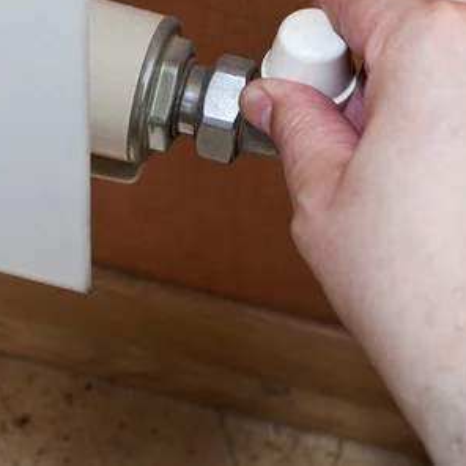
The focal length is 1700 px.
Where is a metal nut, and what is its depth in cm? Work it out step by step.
Position in the image: (167, 93)
Edges: (153, 150), (180, 38)
Span in pixels = √((180 - 153)² + (150 - 38)²) = 115 px
True span ≈ 4.4 cm
Distance from the camera = focal length × true span / span in pixels = 1700 × 4.4 / 115 = 65.0 cm
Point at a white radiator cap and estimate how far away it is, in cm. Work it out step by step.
Position in the image: (312, 55)
Edges: (279, 27), (351, 92)
Span in pixels = √((351 - 279)² + (92 - 27)²) = 97 px
True span ≈ 3.5 cm
Distance from the camera = focal length × true span / span in pixels = 1700 × 3.5 / 97 = 61.3 cm
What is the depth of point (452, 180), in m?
0.543
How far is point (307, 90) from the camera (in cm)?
59.9
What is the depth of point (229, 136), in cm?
64.8
